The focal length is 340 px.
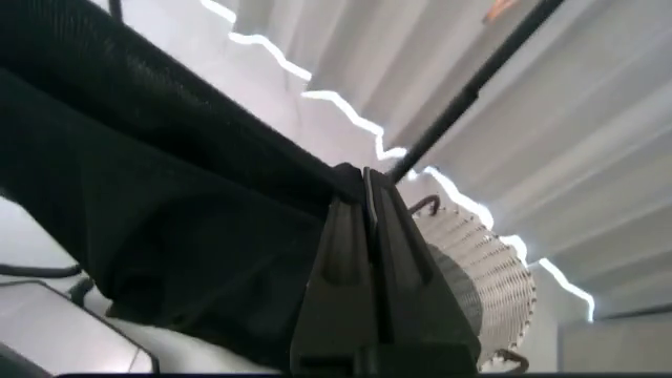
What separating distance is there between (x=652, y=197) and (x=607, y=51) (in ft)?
1.705

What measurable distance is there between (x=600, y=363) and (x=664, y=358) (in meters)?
0.177

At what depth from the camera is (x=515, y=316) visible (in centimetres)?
74.0

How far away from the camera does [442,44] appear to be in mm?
1122

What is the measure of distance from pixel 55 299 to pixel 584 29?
1339mm

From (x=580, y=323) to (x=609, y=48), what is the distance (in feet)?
3.443

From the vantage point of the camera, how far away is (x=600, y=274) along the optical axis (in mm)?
1362

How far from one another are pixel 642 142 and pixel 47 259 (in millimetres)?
1653

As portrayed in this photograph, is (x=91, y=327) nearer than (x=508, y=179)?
Yes

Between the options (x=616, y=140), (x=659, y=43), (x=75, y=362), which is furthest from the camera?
(x=616, y=140)

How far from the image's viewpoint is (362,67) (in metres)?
1.328

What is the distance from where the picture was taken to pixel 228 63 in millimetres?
1360

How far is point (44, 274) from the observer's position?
2.263 ft

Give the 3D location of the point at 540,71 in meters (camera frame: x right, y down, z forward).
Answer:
(0.622, -0.354, 1.006)

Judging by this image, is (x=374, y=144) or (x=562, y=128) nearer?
(x=562, y=128)

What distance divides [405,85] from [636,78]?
2.227 feet

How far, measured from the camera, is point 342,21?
122.0 cm

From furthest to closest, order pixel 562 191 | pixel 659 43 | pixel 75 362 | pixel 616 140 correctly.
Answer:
pixel 562 191 → pixel 616 140 → pixel 659 43 → pixel 75 362

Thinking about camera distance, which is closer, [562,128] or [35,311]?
[35,311]

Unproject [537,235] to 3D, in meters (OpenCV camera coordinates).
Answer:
(0.837, 0.188, 1.379)

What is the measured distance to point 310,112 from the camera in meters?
1.395

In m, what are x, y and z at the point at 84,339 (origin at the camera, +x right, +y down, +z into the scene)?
(-0.404, 0.244, 0.545)

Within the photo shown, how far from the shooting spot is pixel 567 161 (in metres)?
1.152
